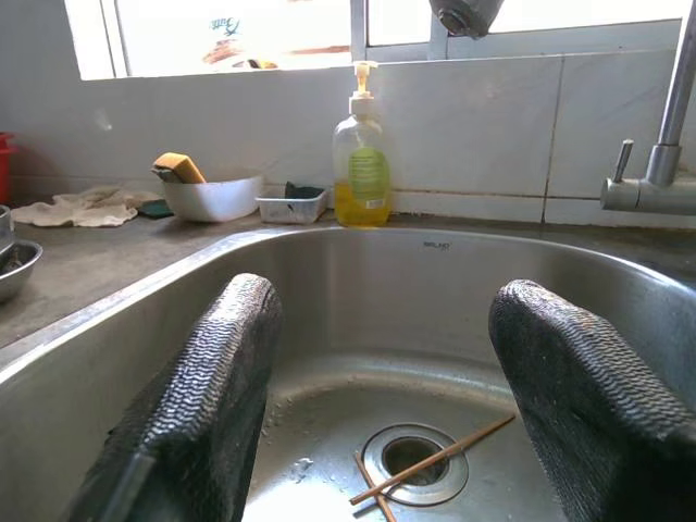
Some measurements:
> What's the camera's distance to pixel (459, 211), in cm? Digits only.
54.2
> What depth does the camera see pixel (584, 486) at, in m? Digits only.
0.068
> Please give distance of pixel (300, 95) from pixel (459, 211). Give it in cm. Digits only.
24.8
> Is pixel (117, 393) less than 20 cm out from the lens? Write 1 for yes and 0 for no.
0
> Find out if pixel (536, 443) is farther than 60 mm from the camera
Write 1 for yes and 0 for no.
1
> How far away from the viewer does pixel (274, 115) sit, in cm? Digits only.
58.2
